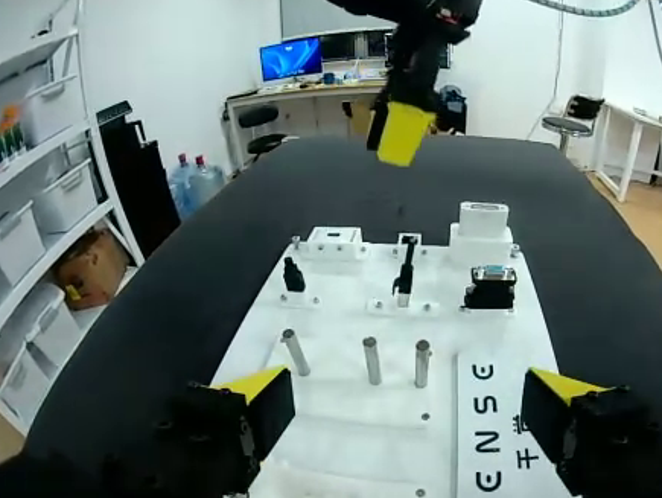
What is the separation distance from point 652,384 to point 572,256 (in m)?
0.175

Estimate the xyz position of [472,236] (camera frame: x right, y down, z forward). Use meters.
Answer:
(0.129, -0.012, 0.274)

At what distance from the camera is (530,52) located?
2.024m

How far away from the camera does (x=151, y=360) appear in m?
0.253

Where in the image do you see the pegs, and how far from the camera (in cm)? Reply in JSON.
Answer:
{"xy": [372, 361], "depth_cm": 18.4}

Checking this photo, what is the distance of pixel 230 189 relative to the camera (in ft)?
1.880

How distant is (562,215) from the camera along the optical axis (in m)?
0.347

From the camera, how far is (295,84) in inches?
104.17

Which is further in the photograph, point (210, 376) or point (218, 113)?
point (218, 113)

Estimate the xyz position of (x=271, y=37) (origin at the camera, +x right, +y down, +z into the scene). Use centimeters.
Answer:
(-75.1, -217.7, 280.9)

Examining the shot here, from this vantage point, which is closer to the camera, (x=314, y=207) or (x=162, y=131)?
(x=314, y=207)

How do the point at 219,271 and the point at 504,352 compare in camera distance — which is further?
the point at 219,271

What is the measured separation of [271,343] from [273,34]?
11.507 ft

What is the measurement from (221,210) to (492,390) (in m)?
0.453

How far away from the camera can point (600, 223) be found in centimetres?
31.9

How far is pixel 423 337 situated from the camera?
227 millimetres

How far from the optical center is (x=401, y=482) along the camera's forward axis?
0.141 meters

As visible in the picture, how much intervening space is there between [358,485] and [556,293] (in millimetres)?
234
